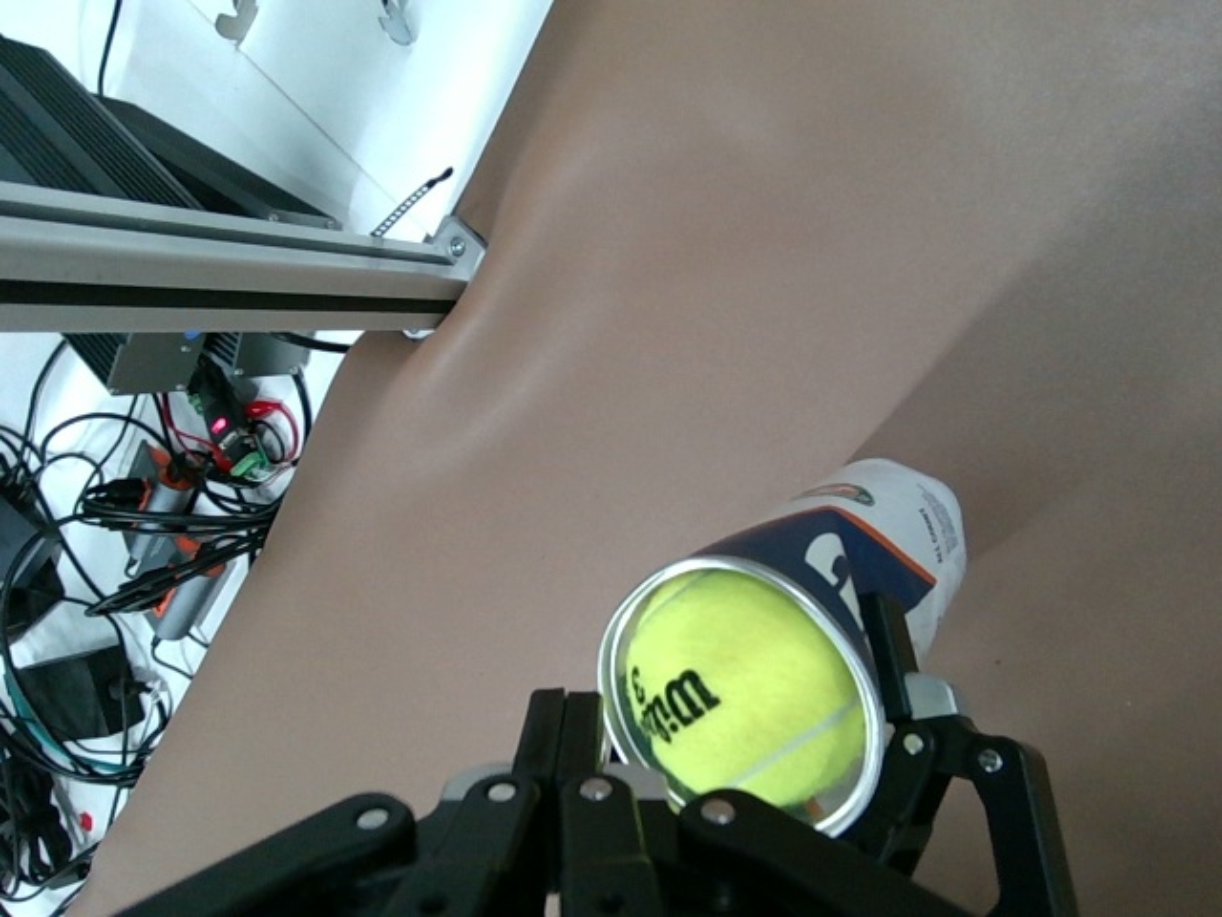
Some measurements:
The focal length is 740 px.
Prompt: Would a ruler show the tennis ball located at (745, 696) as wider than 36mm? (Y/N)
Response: Y

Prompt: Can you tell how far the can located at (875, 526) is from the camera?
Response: about 23.3cm

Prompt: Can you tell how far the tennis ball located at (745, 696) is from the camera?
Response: about 17.5cm

